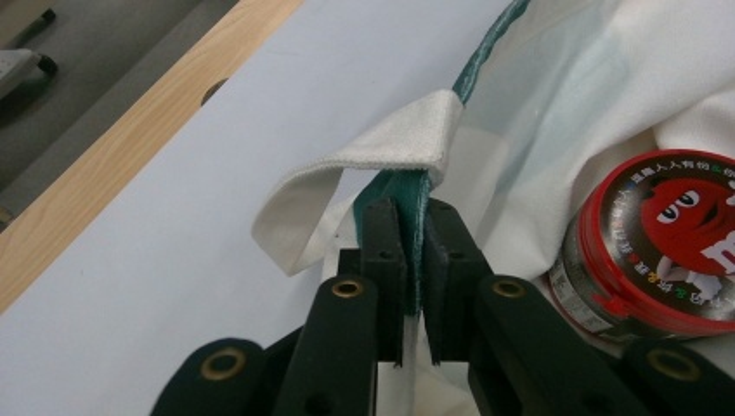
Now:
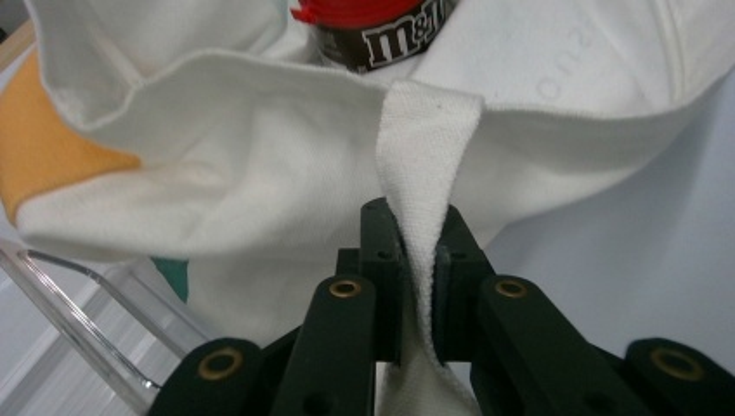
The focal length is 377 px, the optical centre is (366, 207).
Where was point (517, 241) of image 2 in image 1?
out of view
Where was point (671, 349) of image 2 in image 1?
on the gripper
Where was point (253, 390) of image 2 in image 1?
on the gripper
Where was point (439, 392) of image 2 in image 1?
moved
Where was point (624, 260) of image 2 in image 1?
out of view
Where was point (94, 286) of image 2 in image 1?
out of view
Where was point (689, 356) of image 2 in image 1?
on the gripper
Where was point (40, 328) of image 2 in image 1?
out of view
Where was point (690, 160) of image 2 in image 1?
out of view
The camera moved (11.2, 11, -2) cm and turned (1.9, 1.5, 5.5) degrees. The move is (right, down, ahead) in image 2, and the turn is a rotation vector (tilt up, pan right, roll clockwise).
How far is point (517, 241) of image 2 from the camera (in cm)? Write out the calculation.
Match in image 1: out of view, so can't triangulate
Depth by eye ≈ 15.8 cm
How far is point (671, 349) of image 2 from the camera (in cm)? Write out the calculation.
Match in image 1: it moves with the camera, so can't triangulate
Depth by eye ≈ 5.8 cm
